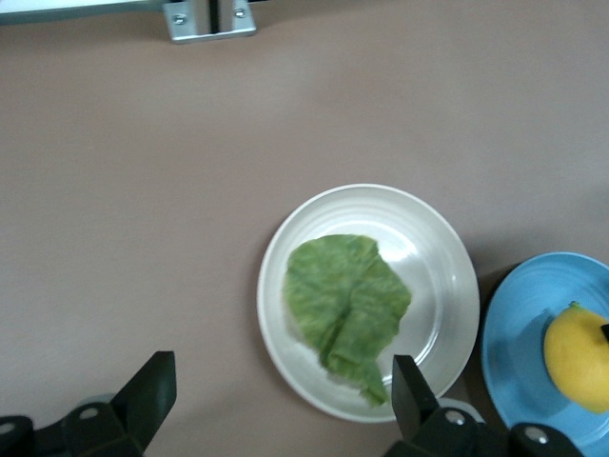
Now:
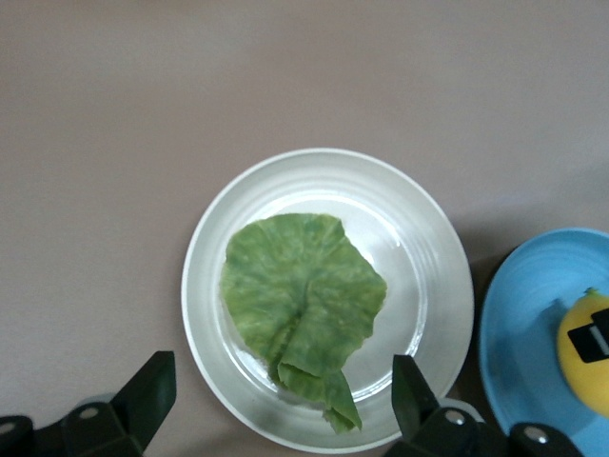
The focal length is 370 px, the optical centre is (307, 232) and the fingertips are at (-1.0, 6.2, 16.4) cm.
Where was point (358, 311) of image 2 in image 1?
[388, 314]
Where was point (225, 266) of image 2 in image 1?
[286, 276]
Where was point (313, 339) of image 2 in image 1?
[355, 335]
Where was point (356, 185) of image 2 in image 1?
[388, 212]
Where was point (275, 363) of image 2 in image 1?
[325, 353]
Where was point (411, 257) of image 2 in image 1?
[431, 272]
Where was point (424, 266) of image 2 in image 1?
[441, 279]
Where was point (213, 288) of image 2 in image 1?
[277, 293]
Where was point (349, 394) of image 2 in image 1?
[380, 378]
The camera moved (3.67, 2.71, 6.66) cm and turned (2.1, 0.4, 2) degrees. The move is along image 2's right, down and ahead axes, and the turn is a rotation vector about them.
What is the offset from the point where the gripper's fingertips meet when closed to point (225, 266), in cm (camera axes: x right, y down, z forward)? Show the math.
Match in image 1: (286, 276)
Lens distortion: small
Without the rotation = (286, 276) rotated by (-2.1, -0.4, -2) degrees = (285, 291)
Disparity in x = 285 - 225 = 60 px
Pixels from centre = 285 - 307 = -22 px
Depth = (focal length · move right - pixels from centre · move ahead) / disparity = (370 · 3.67 - (-22) · 6.66) / 60 = (1357.9 - (-146.52)) / 60 = 1504.42 / 60 = 25.1 cm
Right of the camera = (x - centre x) · depth / focal length = (225 - 307) · 25.1 / 370 = -5.6 cm
Down from the camera = (y - centre y) · depth / focal length = (266 - 232) · 25.1 / 370 = 2.3 cm
Offset = (right, down, depth) - fingertips = (-5.6, 2.3, 25.1) - (-1.0, 6.2, 16.4) = (-4.6, -3.9, 8.7) cm
Between the fingers? no
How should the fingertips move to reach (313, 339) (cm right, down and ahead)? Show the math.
Match in image 1: (355, 335)
Lens distortion: small
Without the rotation = (355, 335) rotated by (-2.1, -0.4, -2) degrees = (357, 348)
Disparity in x = 357 - 313 = 44 px
Pixels from centre = 357 - 307 = 50 px
Depth = (focal length · move right - pixels from centre · move ahead) / disparity = (370 · 3.67 - 50 · 6.66) / 44 = (1357.9 - 333) / 44 = 1024.9 / 44 = 23.3 cm
Right of the camera = (x - centre x) · depth / focal length = (313 - 307) · 23.3 / 370 = 0.4 cm
Down from the camera = (y - centre y) · depth / focal length = (339 - 232) · 23.3 / 370 = 6.7 cm
Offset = (right, down, depth) - fingertips = (0.4, 6.7, 23.3) - (-1.0, 6.2, 16.4) = (1.4, 0.5, 6.9) cm
Between the fingers? no
